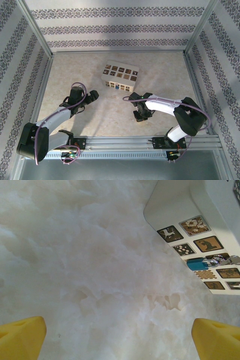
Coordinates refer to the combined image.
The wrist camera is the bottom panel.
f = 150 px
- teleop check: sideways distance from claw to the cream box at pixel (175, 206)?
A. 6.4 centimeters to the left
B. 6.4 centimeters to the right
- B
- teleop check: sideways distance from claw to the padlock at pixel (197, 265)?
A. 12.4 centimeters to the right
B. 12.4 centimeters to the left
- A
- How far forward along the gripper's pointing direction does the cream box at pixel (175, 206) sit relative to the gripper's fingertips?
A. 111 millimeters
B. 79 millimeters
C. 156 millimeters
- A
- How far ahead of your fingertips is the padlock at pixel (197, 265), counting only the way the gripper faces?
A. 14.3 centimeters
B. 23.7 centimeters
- A
